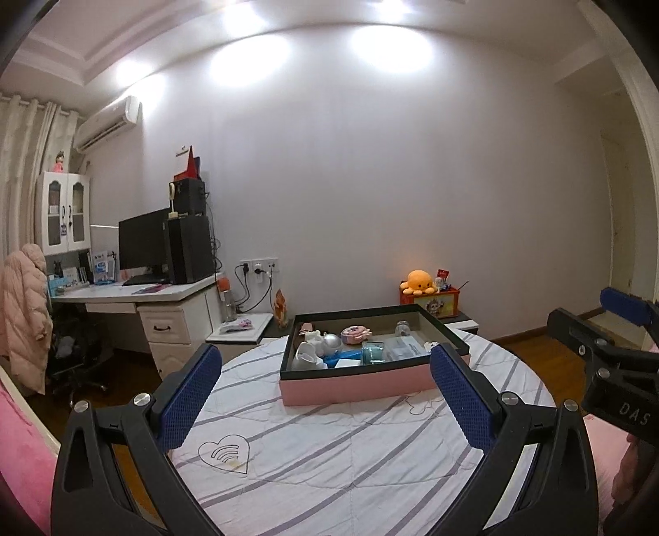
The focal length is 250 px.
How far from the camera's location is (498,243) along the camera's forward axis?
1.471 meters

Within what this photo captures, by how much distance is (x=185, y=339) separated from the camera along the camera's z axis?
107.2 centimetres

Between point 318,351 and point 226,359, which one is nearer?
point 318,351

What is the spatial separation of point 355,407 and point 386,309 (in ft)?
0.899

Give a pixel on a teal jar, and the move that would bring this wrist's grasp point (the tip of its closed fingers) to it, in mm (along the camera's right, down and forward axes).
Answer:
(372, 353), offset (70, 80, 207)

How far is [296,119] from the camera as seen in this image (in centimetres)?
139.5

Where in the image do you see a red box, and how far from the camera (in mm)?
(427,299), 1327 mm

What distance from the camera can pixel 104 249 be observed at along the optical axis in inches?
62.96

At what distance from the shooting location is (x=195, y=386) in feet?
0.260

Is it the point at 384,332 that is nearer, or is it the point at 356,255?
the point at 384,332

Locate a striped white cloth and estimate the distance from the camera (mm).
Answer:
(329, 453), 229 mm

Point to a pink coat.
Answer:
(24, 322)

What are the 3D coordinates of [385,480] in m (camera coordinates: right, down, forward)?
(0.061, 0.204, 0.180)

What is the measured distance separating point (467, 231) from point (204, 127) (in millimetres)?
1918

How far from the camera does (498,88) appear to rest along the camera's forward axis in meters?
1.263

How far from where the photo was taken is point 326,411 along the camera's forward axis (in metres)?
0.307

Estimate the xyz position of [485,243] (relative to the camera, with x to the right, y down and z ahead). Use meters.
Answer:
(1.115, -0.189, 1.477)

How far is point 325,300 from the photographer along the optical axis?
1566mm

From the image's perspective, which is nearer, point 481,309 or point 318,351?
point 318,351

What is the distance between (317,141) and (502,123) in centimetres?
144.6

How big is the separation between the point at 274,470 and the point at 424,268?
4.934 feet

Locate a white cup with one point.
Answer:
(307,356)
